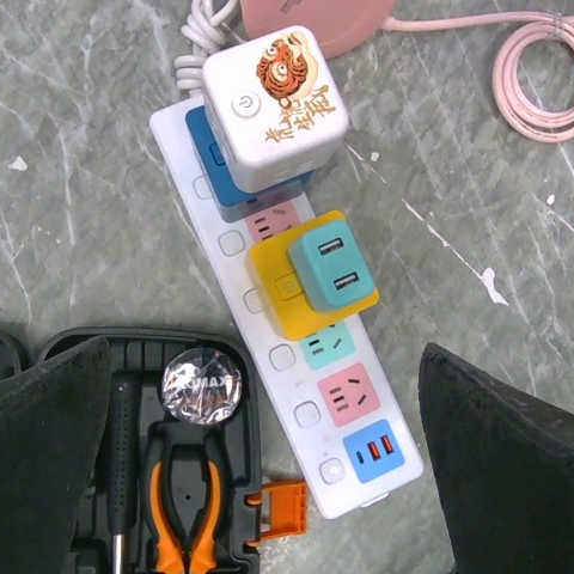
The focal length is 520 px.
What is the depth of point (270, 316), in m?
0.356
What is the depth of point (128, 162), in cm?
37.4
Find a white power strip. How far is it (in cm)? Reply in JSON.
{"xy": [341, 443], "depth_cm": 34.8}
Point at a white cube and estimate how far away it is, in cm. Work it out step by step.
Pixel: (278, 118)
Endpoints: (214, 132), (334, 83)
Size in the image = √((334 - 214)² + (132 - 83)²) = 130 px
True size ≈ 6.0 cm
Depth = focal length × true size / size in the image = 520 × 6.0 / 130 = 24.0 cm
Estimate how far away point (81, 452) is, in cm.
12.6
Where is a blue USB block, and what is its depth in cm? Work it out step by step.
Pixel: (327, 260)
Endpoints: (314, 230), (348, 305)
Size in the image = √((348 - 314)² + (305 - 230)²) = 82 px
True size ≈ 3.9 cm
Depth = focal length × true size / size in the image = 520 × 3.9 / 82 = 24.7 cm
